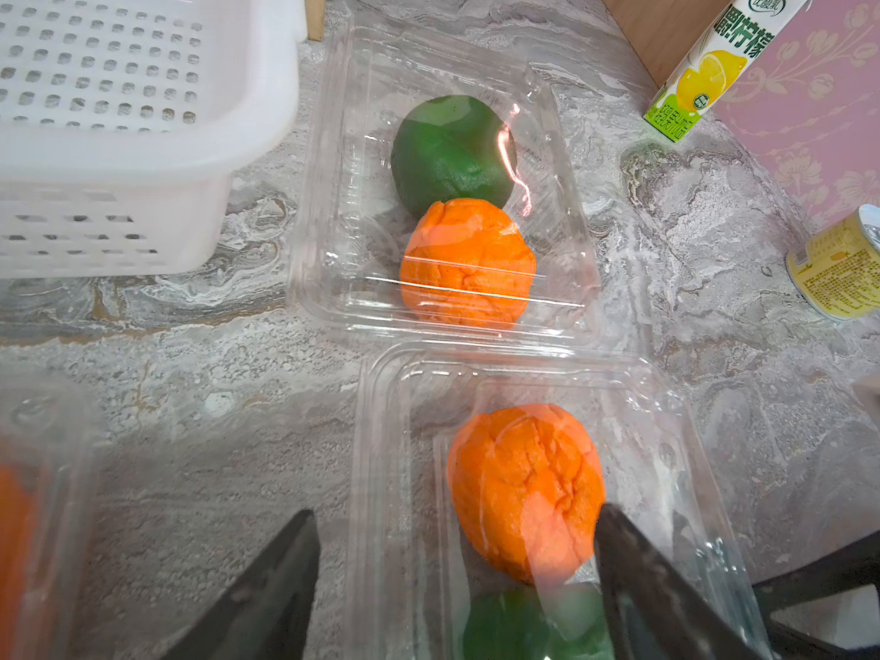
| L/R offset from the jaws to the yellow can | 0.325 meters right |
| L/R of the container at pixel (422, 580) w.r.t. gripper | Left |
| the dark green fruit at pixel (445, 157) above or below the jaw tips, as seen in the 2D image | Above |
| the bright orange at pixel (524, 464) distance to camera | 0.151 meters |
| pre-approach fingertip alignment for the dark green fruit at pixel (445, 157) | 0.007 meters left / 0.057 meters up |
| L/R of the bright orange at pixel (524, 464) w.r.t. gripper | Right |
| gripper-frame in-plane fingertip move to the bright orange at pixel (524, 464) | 0.025 meters right / 0.032 meters down |
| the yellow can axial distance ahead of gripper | 0.232 meters |
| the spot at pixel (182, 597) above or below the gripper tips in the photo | Below |
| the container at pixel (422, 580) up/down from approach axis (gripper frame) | 0.081 meters down |
